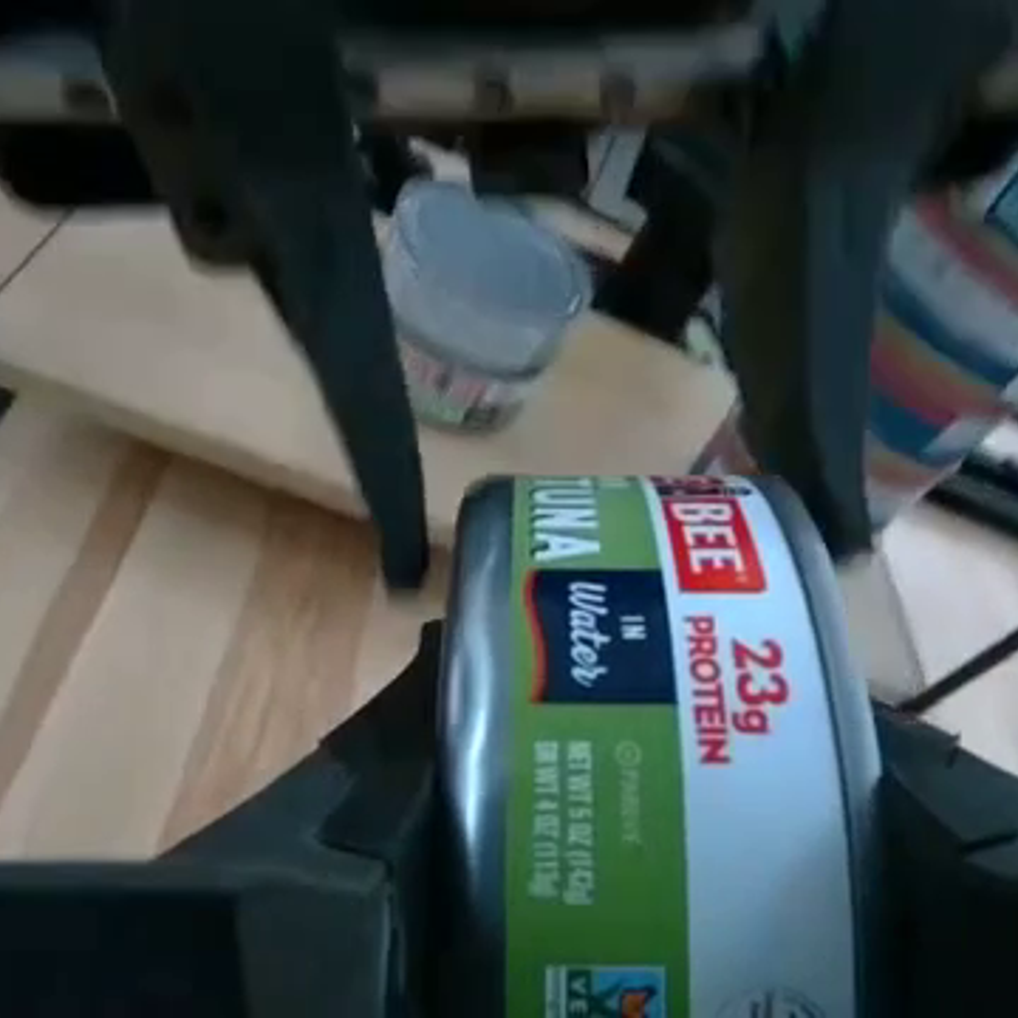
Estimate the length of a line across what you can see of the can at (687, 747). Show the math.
True span ≈ 3.4 cm
Opposite edges: (441, 746), (874, 749)
Apparent span = √((874 - 441)² + (749 - 746)²) = 433 px
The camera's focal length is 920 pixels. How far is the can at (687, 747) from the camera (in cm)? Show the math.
Distance = focal length × true span / apparent span = 920 × 3.4 / 433 = 7.2 cm
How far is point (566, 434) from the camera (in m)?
0.416
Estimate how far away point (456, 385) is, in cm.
35.9
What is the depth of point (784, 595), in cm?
8.3
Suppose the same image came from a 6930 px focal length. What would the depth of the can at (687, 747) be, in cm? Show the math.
Distance = focal length × true span / apparent span = 6930 × 3.4 / 433 = 54.4 cm
